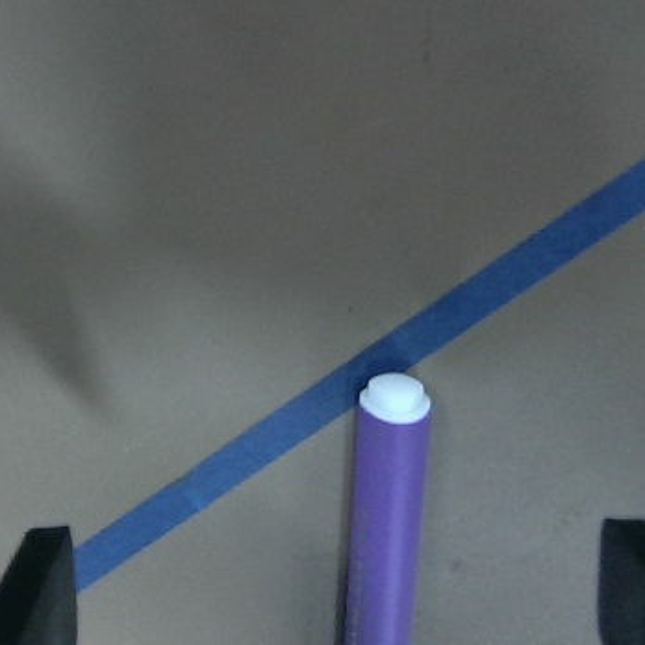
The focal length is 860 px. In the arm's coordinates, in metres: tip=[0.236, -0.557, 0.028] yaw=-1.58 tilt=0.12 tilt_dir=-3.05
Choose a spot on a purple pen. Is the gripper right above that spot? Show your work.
Purple pen: pixel (393, 404)
Spot straight below the gripper: (317, 448)
Gap right in the picture: about 0.015 m
Gap up in the picture: about 0.015 m
Picture right, in the arm's axes = (cos(yaw), sin(yaw)) = (cos(-1.58), sin(-1.58)) = (-0.009, -1.000)
Picture up, in the arm's axes = (-sin(yaw), cos(yaw)) = (1.000, -0.009)
Move = gap right * picture right + gap up * picture up = 0.015 * (-0.009, -1.000) + 0.015 * (1.000, -0.009) = (0.015, -0.015) m
New position = tip + move = (0.236, -0.557) + (0.015, -0.015) = (0.251, -0.572) m
Length of the move = sqrt(0.015^2 + (-0.015)^2) = 0.021 m
Lined up (within 0.02 m)? 0.021 >= 0.02, so no
